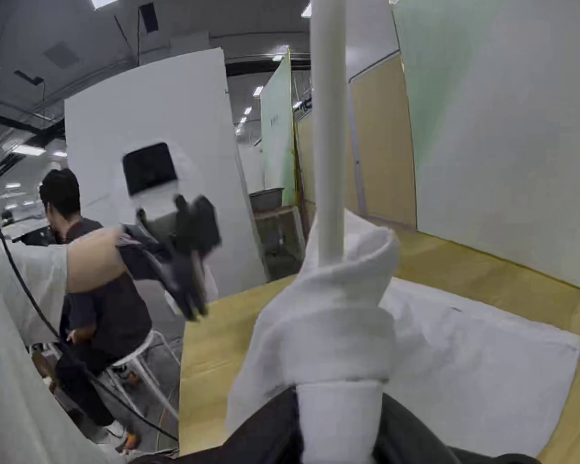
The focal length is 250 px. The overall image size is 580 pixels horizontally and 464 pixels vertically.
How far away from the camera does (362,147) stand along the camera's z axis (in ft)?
3.568

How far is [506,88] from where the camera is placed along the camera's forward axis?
38.3 cm

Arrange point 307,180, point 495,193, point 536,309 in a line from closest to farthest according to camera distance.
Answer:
point 536,309
point 495,193
point 307,180

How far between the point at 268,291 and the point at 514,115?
75.6 centimetres

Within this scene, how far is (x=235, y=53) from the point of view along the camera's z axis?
5.141 metres

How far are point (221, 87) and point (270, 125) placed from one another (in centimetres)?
124.1

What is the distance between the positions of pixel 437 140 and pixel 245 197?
1.331 meters

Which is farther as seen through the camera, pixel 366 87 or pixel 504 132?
pixel 366 87

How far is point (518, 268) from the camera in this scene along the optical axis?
43.2 centimetres

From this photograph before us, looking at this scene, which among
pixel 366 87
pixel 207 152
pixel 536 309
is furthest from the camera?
pixel 207 152

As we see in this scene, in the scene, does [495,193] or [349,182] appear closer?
[495,193]

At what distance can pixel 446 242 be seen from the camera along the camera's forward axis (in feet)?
2.245

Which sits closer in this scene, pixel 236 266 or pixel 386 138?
pixel 386 138

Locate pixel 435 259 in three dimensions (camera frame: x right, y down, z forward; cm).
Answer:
(38.8, 6.8, 59.8)

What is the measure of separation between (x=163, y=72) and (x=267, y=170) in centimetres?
175.2

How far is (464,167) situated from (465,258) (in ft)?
0.840

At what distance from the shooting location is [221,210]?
1706mm

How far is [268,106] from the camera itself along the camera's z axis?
2.770 m

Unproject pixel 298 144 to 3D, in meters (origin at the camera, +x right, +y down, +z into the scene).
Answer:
(0.057, -0.718, 2.016)

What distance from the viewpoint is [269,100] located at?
2681mm

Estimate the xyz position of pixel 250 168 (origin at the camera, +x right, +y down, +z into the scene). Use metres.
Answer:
(-0.496, -0.787, 3.094)

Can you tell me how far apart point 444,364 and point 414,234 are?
0.631 meters

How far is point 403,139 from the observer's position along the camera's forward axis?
2.653ft
